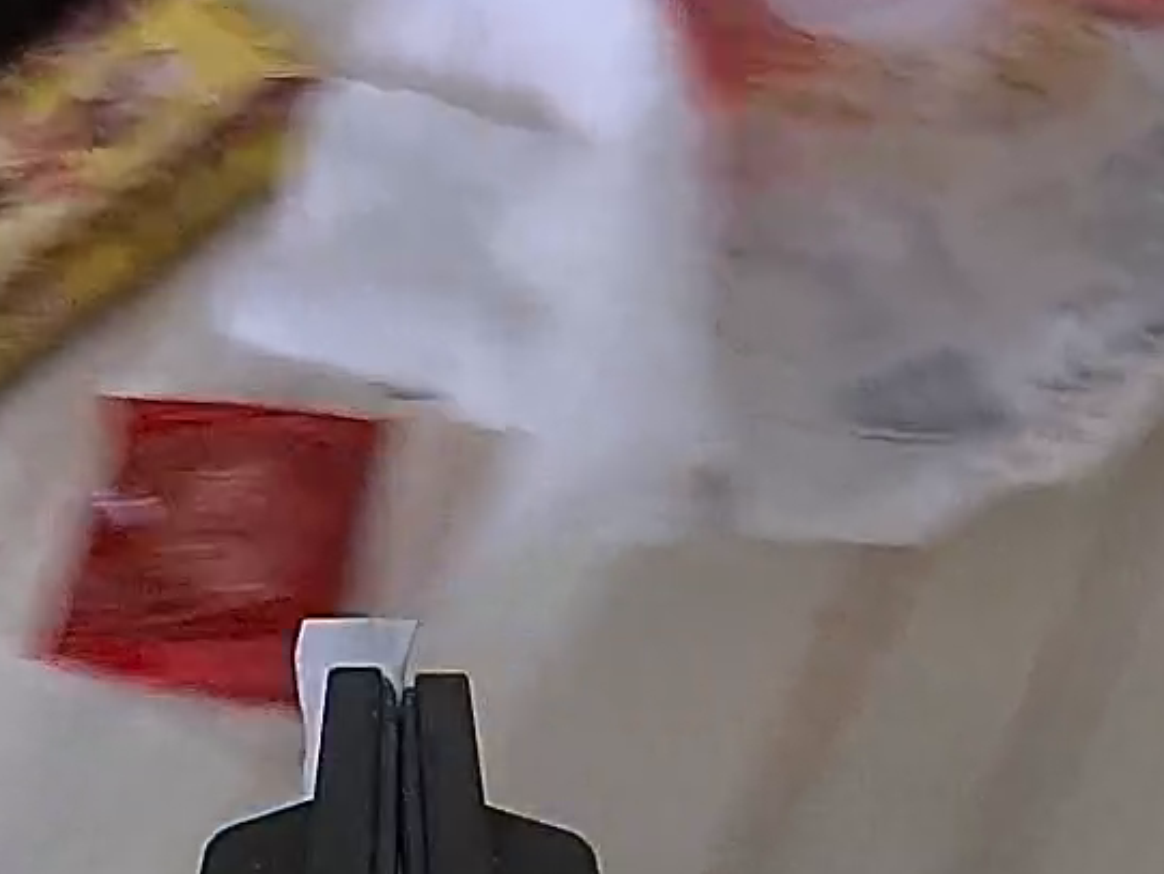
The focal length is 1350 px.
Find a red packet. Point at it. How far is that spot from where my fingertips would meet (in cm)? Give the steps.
Where the fingertips would meet: at (418, 722), depth ≈ 12.9 cm
Red packet: at (229, 515), depth ≈ 27.1 cm
Forward = object depth - fingertip depth = 27.1 - 12.9 = 14.2 cm
Right of the fingertips ≈ -3.7 cm
Down from the fingertips ≈ -0.3 cm
Distance = √(forward² + right² + down²) = √(14.2² + (-3.7)² + (-0.3)²) = 14.7 cm
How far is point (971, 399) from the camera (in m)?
0.240
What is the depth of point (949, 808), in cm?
21.4
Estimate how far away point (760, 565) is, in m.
0.240
